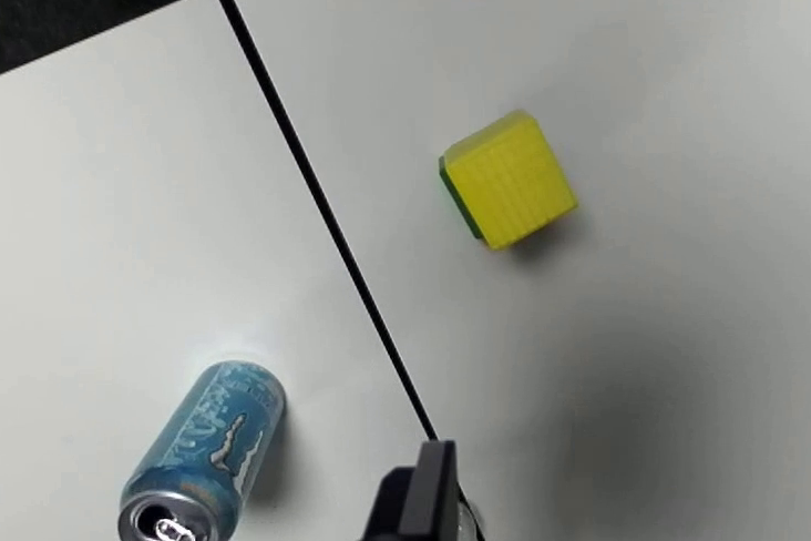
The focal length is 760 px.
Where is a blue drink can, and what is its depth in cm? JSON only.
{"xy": [194, 476], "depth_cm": 42.5}
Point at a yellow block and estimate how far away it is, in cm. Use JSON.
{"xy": [500, 167], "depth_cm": 36.6}
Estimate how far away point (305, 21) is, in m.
0.465
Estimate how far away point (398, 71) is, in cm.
48.2
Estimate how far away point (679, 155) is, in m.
0.521
